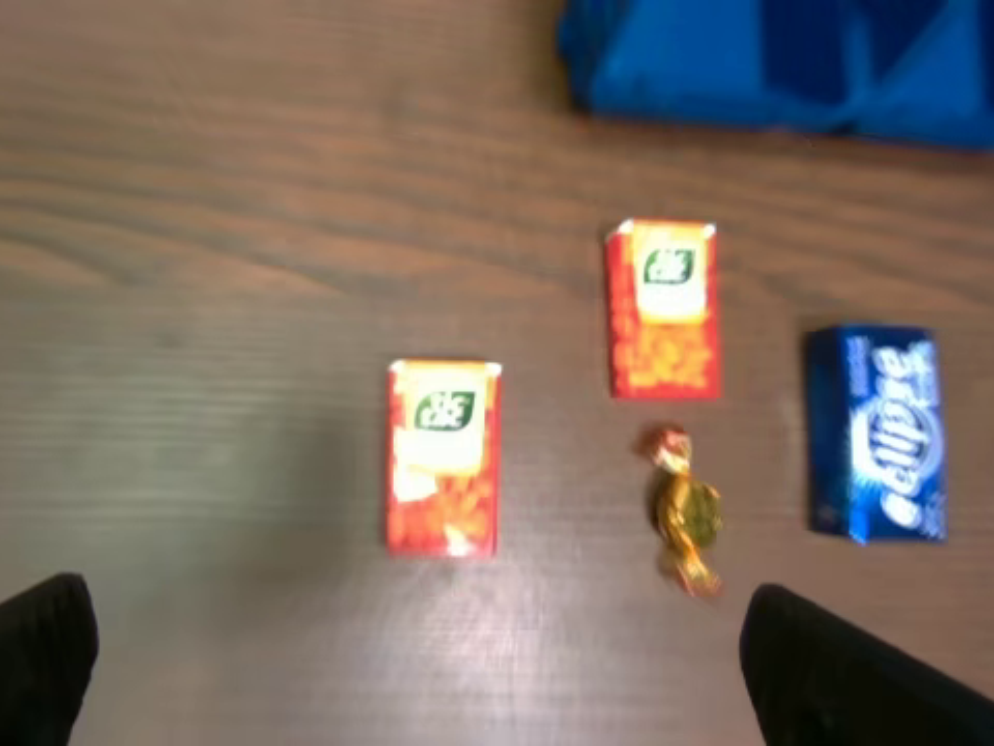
distance from fingertips to the orange box at pixel (444,456)?
12.5 centimeters
what's the forward distance to the gold twist at pixel (682,508) from the fingertips along the gripper's pointing direction
12.3 centimeters
Would you need to slide right to line up with the gold twist at pixel (682,508)? True or false?
True
